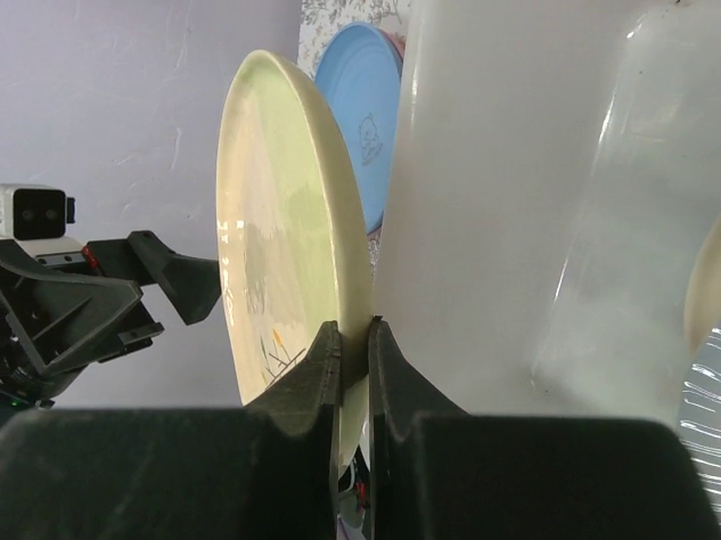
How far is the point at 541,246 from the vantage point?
0.970 feet

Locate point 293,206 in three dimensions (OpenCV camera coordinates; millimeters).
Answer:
(-30, -29, 203)

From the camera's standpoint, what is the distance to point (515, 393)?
1.074 feet

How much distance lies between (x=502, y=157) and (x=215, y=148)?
0.476 metres

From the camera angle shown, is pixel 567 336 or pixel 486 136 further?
pixel 567 336

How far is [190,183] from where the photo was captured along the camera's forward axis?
0.623 meters

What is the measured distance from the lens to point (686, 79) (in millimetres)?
221

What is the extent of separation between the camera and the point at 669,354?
234mm

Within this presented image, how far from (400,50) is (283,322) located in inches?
11.67

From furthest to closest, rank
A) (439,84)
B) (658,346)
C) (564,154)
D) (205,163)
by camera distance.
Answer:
(205,163), (564,154), (658,346), (439,84)

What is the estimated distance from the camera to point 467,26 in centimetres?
20.2

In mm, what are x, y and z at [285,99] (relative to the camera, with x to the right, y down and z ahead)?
(-32, -72, 189)

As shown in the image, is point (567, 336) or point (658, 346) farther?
point (567, 336)

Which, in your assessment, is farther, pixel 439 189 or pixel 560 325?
pixel 560 325

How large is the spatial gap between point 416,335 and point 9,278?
0.269 m

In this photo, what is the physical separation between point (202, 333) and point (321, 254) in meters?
0.611

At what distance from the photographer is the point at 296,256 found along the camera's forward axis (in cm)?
20.7

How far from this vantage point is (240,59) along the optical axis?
1.940 ft

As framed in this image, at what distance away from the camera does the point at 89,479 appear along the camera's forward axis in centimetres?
3.1

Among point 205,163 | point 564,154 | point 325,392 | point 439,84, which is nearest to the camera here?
point 325,392

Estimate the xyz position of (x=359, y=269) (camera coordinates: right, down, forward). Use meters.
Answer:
(0.000, 0.000, 0.132)

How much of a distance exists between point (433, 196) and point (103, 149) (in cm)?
49.2

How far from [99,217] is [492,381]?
0.532 metres
